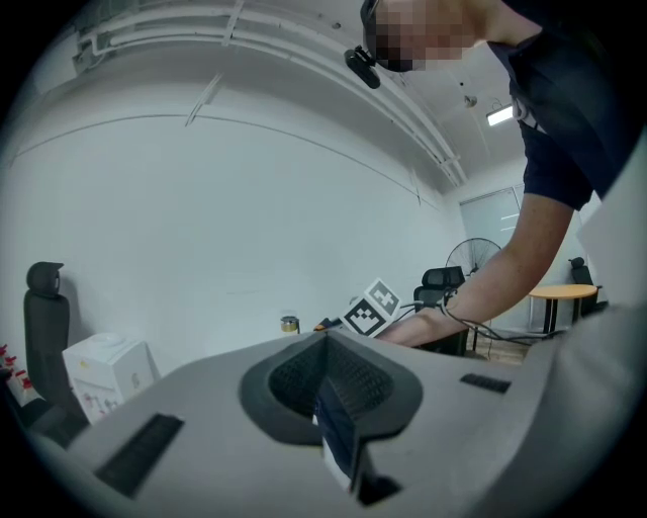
From the camera's viewpoint, the closer of the spot at <262, 282> and the spot at <337, 200> is the spot at <262, 282>.
The image puts the spot at <204, 307> at a depth of 58 cm.
Measured from the camera, the spot at <280, 202> is 83 cm away.
Measured from the camera, the spot at <229, 308> is 64 cm away.
